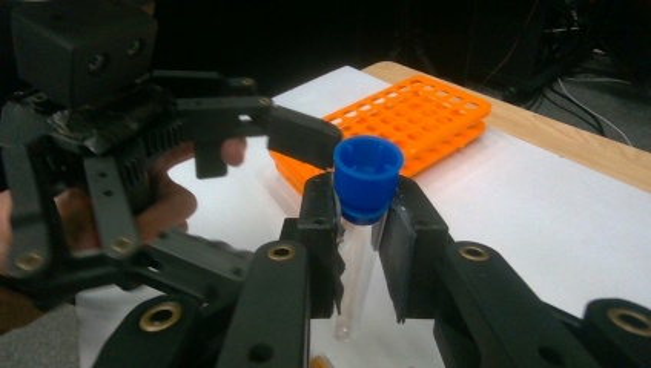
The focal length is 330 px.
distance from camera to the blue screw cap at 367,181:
8cm
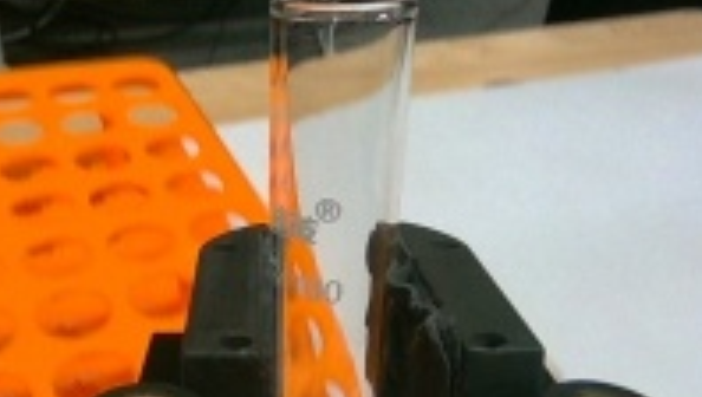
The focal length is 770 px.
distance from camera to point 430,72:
48cm
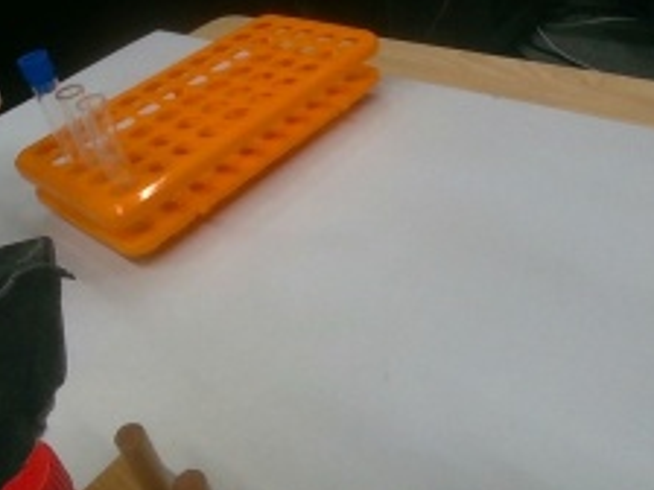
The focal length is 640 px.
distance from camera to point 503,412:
26cm
